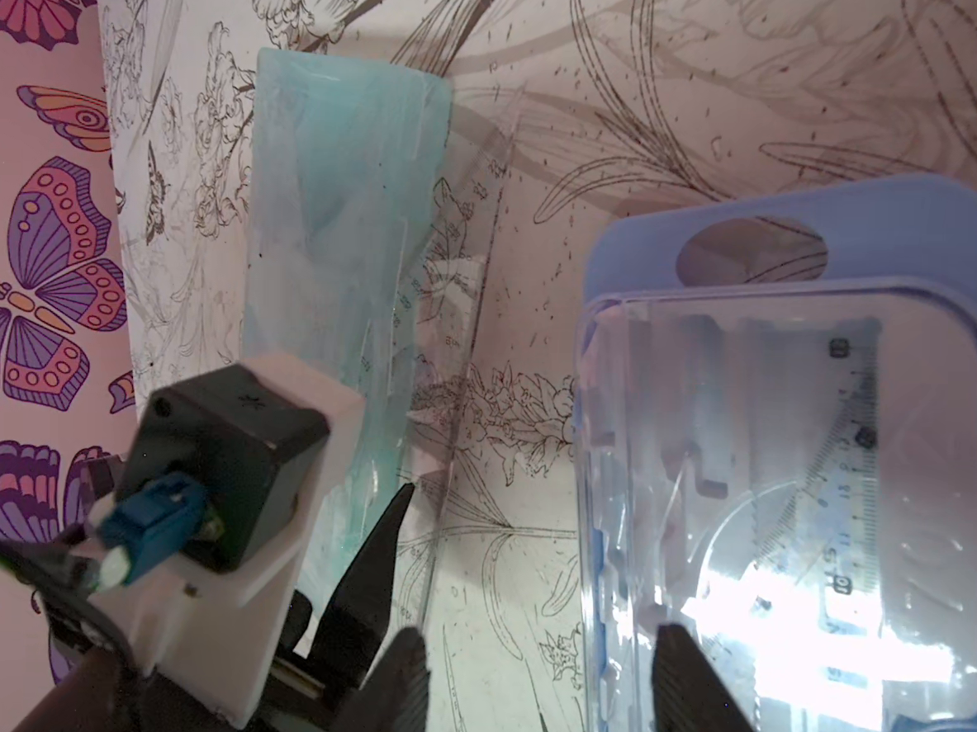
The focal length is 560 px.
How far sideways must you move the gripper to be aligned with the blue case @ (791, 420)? Looks like 2.4 inches right.
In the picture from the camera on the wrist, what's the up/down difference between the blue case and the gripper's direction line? 0.5 inches up in the tool frame.
